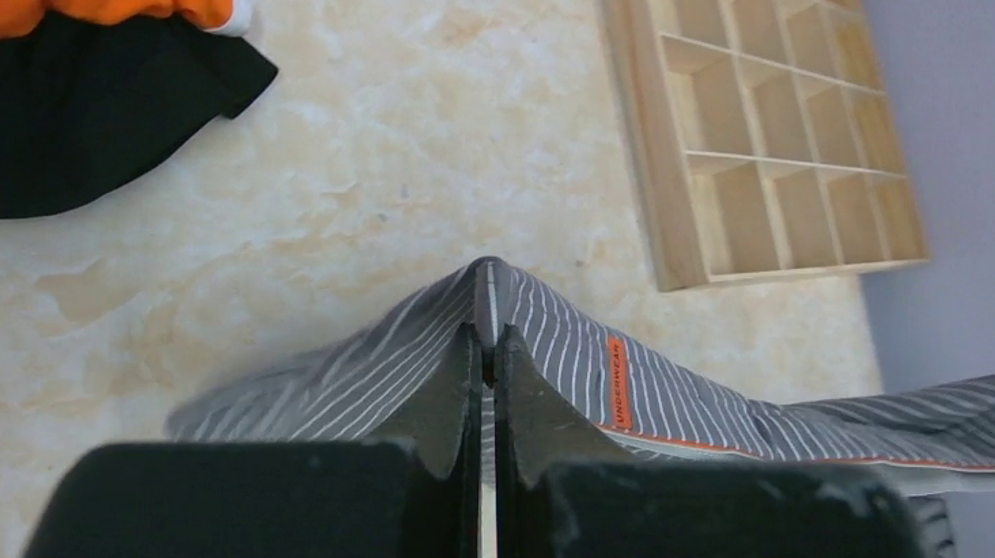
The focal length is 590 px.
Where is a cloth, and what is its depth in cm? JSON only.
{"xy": [46, 113], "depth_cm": 27.2}
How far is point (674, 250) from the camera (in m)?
0.500
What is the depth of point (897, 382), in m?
0.749
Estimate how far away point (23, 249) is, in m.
0.278
